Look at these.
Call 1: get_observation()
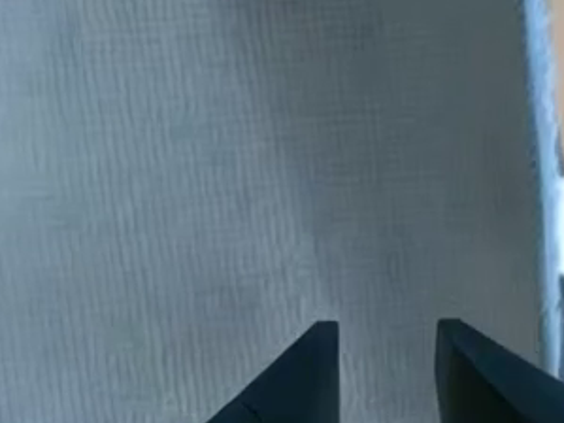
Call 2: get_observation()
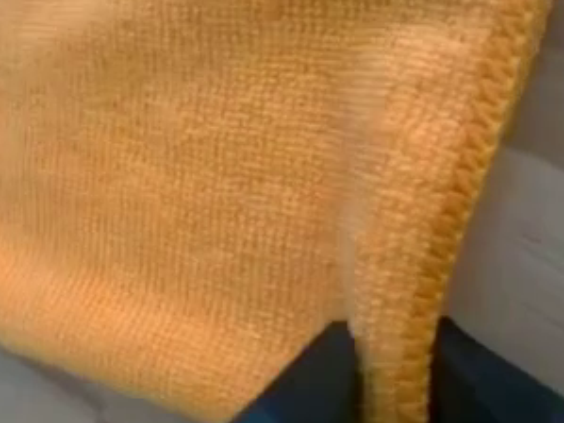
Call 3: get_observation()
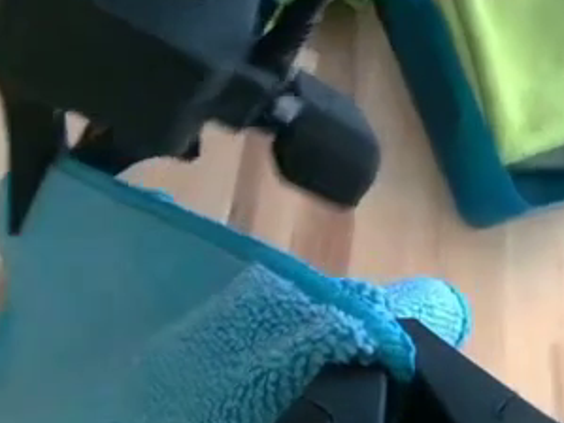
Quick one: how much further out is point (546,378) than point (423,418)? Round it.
0.36 m
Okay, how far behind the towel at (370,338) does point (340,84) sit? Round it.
0.38 m
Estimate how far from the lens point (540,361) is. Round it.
0.45 m
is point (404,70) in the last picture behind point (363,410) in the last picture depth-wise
yep
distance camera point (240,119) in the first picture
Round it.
0.13 m
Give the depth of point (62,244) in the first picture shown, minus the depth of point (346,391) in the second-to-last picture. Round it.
0.05 m
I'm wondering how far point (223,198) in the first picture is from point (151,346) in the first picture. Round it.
0.03 m
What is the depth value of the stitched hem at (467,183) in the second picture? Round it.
0.09 m
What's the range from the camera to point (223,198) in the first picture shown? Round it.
0.13 m
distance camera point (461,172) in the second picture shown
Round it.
0.09 m
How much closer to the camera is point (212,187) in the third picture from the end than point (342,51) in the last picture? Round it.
0.36 m
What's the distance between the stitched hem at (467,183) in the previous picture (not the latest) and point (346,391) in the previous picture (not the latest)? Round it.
0.04 m
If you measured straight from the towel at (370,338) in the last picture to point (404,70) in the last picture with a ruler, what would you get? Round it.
0.44 m
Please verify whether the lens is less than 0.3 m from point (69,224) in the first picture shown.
yep
